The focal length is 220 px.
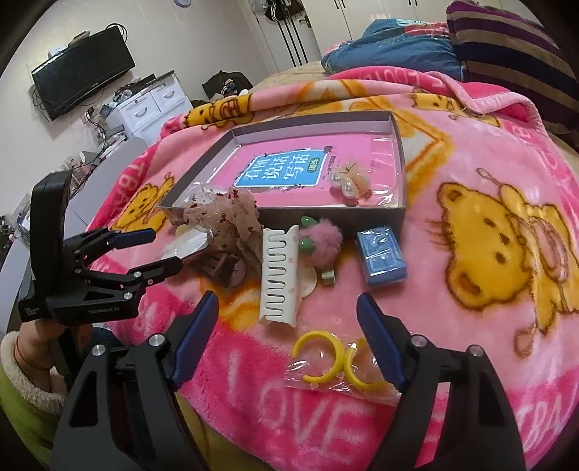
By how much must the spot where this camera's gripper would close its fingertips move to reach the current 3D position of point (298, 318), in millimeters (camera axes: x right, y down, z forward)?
(6, 25, 37)

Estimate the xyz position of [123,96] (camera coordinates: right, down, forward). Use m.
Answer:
(-1.095, -0.942, 0.930)

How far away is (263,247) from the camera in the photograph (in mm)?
167

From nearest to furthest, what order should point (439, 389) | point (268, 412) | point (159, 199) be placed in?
point (439, 389)
point (268, 412)
point (159, 199)

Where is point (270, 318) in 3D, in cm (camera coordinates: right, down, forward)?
(-1.3, 5.6, 15.0)

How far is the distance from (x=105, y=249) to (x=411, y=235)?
31.1cm

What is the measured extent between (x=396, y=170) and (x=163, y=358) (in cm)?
27.5

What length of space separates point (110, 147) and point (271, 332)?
1465 mm

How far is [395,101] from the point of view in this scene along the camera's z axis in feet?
1.170

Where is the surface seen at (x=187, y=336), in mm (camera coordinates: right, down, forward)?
(-39, 38, 75)

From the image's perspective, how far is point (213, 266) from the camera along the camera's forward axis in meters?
0.206

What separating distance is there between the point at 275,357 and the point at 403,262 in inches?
4.57

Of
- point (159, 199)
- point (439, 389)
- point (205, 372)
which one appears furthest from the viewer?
point (159, 199)

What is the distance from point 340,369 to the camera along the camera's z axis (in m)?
0.119

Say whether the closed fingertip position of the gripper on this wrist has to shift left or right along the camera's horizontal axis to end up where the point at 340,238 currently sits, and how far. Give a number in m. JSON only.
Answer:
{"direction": "right", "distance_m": 0.040}

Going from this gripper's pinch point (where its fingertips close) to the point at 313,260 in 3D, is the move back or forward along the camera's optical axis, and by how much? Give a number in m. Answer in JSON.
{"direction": "forward", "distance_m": 0.040}

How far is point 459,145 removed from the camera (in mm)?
231

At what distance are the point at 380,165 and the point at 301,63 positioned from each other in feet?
10.710

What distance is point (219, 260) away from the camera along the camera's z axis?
203 mm

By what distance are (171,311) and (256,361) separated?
113 millimetres

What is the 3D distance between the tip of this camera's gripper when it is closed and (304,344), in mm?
44

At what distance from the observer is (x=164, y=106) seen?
3.818 feet

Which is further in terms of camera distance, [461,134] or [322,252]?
[461,134]

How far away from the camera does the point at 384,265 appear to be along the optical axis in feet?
0.473

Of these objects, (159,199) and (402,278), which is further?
(159,199)

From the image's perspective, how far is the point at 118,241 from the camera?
19.6cm

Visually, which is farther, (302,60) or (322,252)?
(302,60)
